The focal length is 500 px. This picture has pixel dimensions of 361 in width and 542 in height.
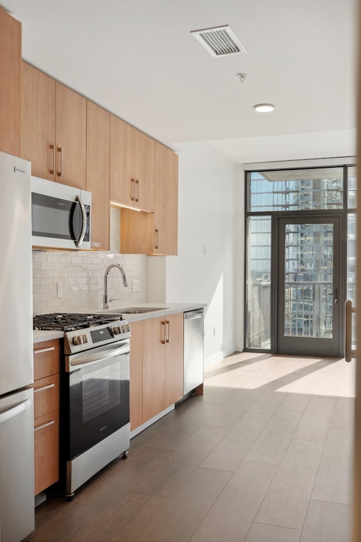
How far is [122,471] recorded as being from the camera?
311cm

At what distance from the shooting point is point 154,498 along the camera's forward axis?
108 inches

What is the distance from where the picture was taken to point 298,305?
745 centimetres

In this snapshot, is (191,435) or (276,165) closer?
(191,435)

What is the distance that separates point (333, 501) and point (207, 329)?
12.2 feet

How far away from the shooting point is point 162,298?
5.19m

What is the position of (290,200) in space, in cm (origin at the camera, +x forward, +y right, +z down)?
(748, 165, -105)

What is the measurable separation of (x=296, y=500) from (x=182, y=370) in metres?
2.05

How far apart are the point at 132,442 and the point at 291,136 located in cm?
407

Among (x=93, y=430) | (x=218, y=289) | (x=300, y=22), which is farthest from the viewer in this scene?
(x=218, y=289)

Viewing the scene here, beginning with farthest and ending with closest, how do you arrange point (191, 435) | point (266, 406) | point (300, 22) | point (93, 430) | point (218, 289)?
point (218, 289), point (266, 406), point (191, 435), point (93, 430), point (300, 22)

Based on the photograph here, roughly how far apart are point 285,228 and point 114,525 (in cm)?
573

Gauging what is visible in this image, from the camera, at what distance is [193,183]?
5.93 m

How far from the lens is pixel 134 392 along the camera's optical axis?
12.1 feet

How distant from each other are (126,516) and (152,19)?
97.2 inches

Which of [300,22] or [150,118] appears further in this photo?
[150,118]

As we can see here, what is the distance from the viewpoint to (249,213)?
7707 millimetres

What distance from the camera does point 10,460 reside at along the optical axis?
218 centimetres

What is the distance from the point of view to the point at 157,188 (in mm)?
4754

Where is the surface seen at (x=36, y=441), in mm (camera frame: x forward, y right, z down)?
(2547, -733, 865)

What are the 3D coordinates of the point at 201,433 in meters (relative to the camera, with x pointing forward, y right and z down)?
(3.85, 0.16, 1.25)

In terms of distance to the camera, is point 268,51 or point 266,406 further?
point 266,406

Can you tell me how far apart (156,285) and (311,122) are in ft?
7.19
